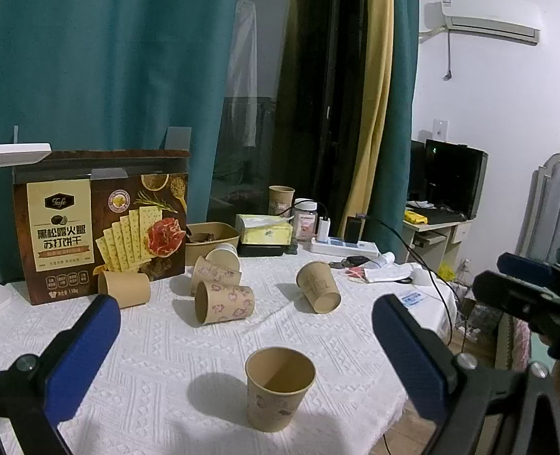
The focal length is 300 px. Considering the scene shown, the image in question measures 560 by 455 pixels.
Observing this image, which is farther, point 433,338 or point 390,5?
point 390,5

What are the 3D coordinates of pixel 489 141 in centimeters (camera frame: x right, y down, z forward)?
(152.8, -57.6, 172.4)

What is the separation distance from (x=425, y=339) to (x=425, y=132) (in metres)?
2.36

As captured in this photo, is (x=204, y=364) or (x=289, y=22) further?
(x=289, y=22)

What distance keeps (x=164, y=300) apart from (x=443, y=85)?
2355 millimetres

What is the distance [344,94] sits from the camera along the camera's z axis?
49.65 inches

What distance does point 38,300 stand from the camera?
1.261 feet

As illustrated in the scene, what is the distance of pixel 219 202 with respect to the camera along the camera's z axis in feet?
4.93

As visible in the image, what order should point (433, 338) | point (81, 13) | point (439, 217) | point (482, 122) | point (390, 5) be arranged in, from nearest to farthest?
point (433, 338) → point (81, 13) → point (390, 5) → point (439, 217) → point (482, 122)

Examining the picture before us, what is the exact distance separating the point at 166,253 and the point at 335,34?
4.038 ft

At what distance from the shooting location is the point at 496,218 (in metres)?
1.76

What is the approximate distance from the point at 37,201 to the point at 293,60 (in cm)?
133.1

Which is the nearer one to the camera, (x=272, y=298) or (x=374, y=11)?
(x=272, y=298)

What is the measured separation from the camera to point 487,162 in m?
1.75

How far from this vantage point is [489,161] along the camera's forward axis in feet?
5.72

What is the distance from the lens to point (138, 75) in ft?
1.73

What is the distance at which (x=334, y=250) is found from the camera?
31.81 inches

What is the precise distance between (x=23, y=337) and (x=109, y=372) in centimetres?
15.8

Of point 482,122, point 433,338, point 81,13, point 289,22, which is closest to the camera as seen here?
point 433,338

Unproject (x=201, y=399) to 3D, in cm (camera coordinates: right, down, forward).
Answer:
(-8.9, 21.3, 31.9)

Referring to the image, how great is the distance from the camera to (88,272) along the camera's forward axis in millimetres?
450

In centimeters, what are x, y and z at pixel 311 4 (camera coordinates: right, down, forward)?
(19.3, -110.1, 120.6)

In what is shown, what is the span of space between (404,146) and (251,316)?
1.02 metres
